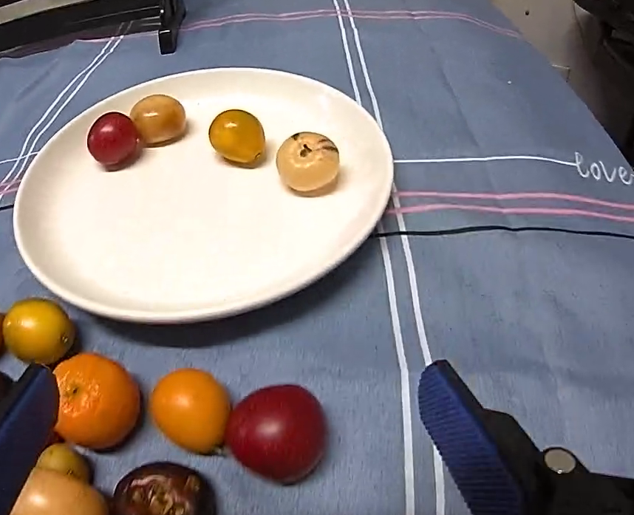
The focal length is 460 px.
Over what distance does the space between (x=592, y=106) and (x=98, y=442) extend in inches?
63.73

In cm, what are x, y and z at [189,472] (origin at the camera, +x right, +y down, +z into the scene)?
(-5.1, 9.2, 17.2)

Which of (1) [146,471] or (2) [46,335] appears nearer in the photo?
(1) [146,471]

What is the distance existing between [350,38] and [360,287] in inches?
12.70

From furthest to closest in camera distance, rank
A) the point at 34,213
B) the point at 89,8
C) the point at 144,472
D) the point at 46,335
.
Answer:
the point at 89,8, the point at 34,213, the point at 46,335, the point at 144,472

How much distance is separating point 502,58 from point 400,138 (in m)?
0.21

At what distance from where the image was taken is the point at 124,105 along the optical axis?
1.128 feet

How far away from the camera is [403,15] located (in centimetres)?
49.4

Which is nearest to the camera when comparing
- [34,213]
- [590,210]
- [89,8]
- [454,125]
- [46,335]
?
[46,335]

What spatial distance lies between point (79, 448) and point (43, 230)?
15.0 cm

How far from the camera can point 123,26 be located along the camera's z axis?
1.820 ft

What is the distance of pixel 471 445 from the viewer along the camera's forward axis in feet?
0.28

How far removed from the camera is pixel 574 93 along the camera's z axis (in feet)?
1.34

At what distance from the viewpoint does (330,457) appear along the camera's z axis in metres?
0.19

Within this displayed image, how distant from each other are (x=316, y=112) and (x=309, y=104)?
0.036 ft

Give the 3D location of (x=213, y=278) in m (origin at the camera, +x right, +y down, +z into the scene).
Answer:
(-0.059, 0.012, 0.256)

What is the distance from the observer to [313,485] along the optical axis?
0.18 meters

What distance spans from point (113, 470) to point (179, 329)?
0.08 metres

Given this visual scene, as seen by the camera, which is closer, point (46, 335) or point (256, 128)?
point (46, 335)

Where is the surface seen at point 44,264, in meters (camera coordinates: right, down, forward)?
(-0.158, 0.005, 0.232)

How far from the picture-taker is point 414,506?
6.88 inches

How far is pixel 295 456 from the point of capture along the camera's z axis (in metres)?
0.17

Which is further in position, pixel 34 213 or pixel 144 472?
pixel 34 213
